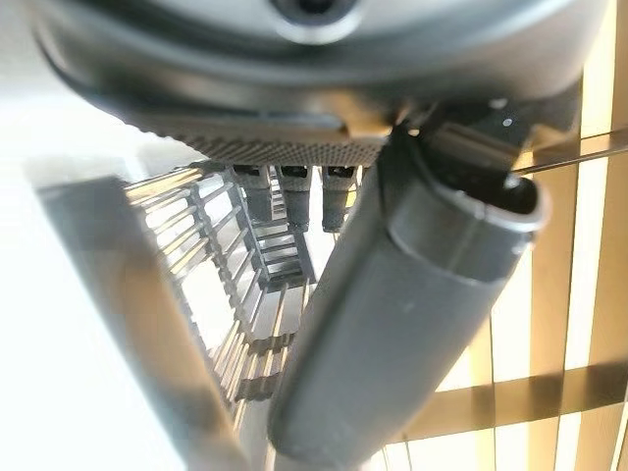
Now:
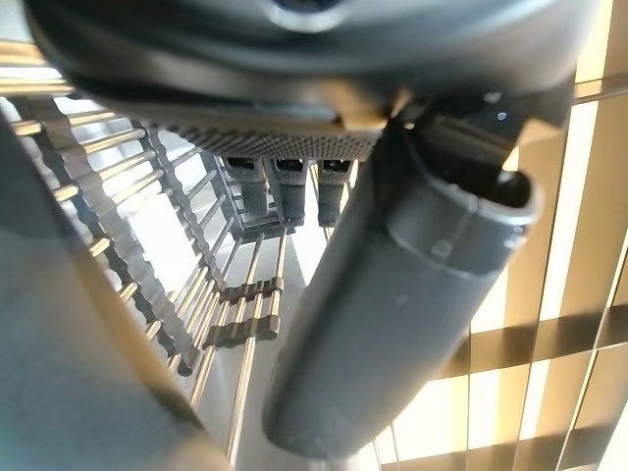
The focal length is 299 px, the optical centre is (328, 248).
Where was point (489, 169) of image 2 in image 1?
on the gripper
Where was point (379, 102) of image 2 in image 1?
on the gripper
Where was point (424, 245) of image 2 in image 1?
moved
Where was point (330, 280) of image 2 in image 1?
on the gripper
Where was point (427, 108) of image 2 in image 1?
on the gripper
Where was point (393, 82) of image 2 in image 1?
on the gripper
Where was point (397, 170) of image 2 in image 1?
on the gripper
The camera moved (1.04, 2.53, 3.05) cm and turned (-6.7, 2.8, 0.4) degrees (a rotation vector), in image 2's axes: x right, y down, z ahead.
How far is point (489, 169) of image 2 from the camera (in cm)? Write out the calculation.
In image 1: it moves with the camera, so can't triangulate
Estimated depth ≈ 5.5 cm
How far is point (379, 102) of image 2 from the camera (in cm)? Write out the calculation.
In image 1: it moves with the camera, so can't triangulate
Estimated depth ≈ 5.2 cm
